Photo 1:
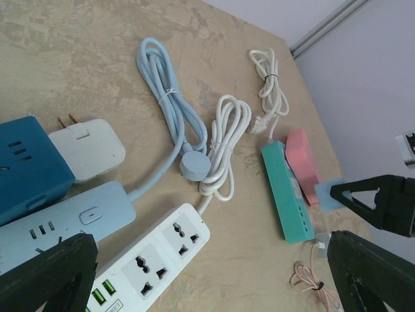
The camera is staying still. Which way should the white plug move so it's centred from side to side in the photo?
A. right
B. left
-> A
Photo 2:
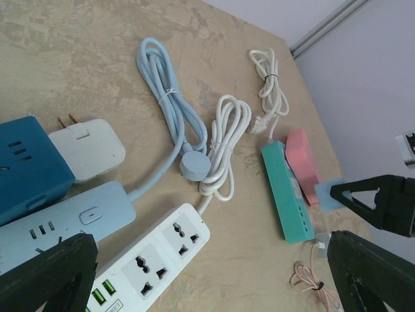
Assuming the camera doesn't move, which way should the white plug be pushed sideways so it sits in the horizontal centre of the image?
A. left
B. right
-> B
